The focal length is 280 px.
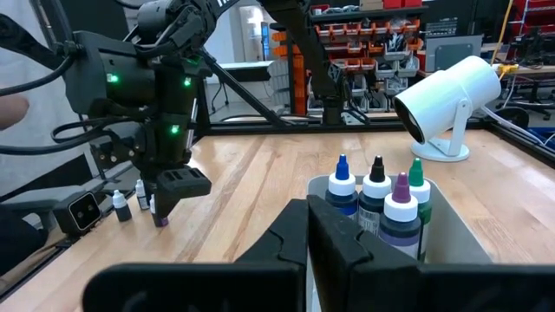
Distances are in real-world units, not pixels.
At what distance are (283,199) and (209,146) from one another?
339mm

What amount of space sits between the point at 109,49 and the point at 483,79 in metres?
0.55

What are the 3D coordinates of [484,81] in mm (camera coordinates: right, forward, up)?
(350, 474, 129)

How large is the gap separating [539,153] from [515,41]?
2.45 m

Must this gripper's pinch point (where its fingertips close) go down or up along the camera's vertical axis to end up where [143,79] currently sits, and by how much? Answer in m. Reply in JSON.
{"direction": "up", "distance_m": 0.100}

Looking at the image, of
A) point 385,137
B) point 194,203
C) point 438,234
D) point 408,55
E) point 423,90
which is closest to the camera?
point 438,234

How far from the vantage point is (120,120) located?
0.30 metres

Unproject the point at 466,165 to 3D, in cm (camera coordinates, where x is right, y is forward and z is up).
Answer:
(34.3, 50.8, -1.4)

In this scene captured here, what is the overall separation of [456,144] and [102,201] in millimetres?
616

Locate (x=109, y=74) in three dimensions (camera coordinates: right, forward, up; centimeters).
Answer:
(-15.7, 26.0, 7.8)

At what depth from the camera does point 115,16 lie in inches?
106.15

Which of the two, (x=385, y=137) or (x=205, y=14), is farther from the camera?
(x=385, y=137)

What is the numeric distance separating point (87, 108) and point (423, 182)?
325mm

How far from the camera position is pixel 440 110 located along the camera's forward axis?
49.1 centimetres

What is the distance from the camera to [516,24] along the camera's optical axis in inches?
123.86

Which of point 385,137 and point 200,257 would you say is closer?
point 200,257

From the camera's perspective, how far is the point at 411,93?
52.0cm

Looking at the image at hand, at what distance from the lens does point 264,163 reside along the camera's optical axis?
1.946 feet

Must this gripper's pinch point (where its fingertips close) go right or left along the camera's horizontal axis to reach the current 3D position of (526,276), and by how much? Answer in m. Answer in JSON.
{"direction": "right", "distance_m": 0.021}

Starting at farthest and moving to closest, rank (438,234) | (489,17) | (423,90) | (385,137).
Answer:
(489,17) > (385,137) > (423,90) > (438,234)

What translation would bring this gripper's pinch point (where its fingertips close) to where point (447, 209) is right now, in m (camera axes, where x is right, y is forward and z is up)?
(0.149, 0.156, -0.031)

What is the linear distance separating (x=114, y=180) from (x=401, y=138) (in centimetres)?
258.1

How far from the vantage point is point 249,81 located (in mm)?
3616

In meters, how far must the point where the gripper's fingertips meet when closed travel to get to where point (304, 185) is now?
0.38

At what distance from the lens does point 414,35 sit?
2.04 m

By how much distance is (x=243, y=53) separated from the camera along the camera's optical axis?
460.0cm

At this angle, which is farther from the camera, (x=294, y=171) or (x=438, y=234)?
(x=294, y=171)
